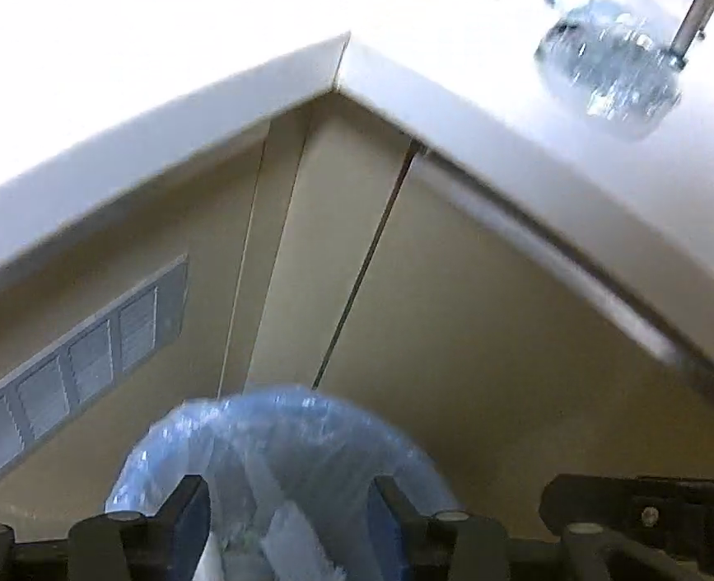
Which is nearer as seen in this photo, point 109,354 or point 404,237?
point 109,354

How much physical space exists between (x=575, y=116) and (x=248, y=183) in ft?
0.646

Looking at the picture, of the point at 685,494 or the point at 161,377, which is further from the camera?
the point at 161,377

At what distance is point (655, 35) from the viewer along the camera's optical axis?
530 millimetres

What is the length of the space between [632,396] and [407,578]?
0.956ft

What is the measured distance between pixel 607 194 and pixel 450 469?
0.286 meters

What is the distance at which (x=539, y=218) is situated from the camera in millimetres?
327

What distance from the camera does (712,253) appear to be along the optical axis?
10.57 inches

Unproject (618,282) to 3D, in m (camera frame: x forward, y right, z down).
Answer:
(0.312, 0.142, -0.006)

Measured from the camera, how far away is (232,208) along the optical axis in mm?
372

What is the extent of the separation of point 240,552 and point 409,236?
293 mm

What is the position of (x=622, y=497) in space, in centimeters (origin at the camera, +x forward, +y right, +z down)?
(15.7, 7.7, 5.7)

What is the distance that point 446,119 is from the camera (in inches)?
11.89

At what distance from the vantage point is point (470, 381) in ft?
1.386

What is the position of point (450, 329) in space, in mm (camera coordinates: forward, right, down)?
(408, 63, 25)

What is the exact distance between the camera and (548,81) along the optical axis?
0.332 m

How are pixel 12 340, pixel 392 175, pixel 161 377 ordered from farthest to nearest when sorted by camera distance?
pixel 161 377
pixel 392 175
pixel 12 340

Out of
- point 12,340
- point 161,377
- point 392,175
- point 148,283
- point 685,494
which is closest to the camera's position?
point 685,494

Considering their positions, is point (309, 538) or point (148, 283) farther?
point (309, 538)

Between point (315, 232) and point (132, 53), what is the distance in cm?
21.9

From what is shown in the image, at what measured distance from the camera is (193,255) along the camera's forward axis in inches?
14.47

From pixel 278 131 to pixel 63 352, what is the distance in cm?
17.9

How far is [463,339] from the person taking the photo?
40.6cm
